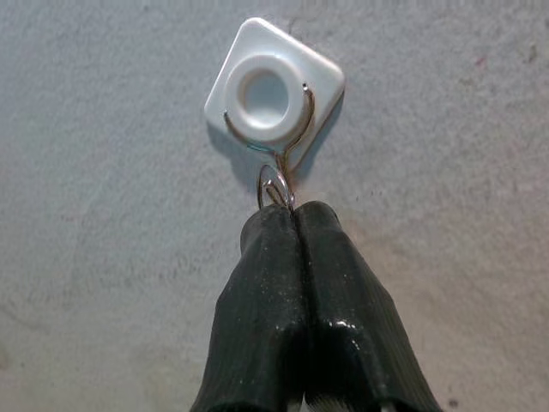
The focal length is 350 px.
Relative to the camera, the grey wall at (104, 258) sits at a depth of 167 mm.
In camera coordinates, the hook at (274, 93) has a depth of 111 mm.
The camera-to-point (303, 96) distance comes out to 107 mm.
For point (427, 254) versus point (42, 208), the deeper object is point (42, 208).
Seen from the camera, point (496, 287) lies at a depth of 117 mm.
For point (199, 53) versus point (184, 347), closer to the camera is point (199, 53).
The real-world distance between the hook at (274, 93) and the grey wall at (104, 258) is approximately 117 mm.
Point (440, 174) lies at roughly 111 mm from the camera.
